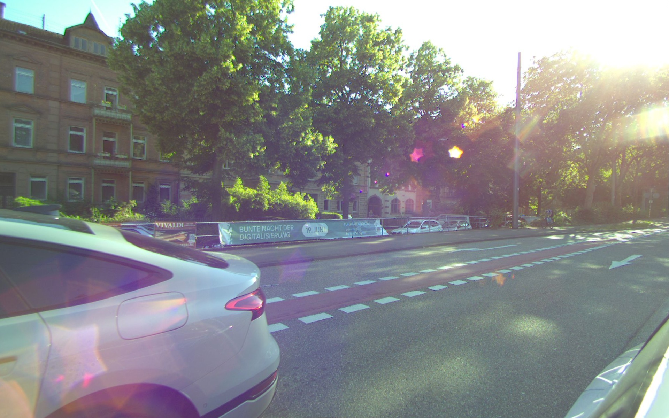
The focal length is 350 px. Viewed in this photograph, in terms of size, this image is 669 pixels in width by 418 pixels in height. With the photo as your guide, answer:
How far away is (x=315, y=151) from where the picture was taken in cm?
1745

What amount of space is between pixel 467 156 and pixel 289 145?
23.1m

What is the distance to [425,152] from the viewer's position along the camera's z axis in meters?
30.9

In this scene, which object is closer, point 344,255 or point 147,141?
point 344,255

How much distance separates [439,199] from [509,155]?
2295 centimetres

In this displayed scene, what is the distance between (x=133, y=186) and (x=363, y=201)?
27.8m

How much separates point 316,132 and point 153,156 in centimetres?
1806

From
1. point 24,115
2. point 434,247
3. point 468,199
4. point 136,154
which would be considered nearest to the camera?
point 434,247

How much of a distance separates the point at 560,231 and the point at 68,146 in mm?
38377

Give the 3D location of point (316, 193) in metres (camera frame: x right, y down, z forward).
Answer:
(-1.69, -1.34, 42.10)

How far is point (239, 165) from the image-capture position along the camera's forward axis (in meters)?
15.6

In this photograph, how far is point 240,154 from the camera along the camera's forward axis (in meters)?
14.9

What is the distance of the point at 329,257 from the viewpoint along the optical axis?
1054 centimetres

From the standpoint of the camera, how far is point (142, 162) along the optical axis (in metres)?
29.0

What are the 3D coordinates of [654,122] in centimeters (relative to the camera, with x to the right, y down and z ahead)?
(2596, -636, 2763)

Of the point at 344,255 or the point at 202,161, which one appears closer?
the point at 344,255

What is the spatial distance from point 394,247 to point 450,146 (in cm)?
2021

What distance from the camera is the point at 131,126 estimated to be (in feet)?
92.7

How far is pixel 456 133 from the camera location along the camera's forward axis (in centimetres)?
3046

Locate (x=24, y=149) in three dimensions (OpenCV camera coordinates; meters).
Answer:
(-21.19, -3.71, 23.96)

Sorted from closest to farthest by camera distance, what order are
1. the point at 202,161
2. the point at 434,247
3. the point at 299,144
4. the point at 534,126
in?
the point at 434,247 < the point at 299,144 < the point at 202,161 < the point at 534,126

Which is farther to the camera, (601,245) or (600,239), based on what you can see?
(600,239)

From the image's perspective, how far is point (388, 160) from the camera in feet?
79.1
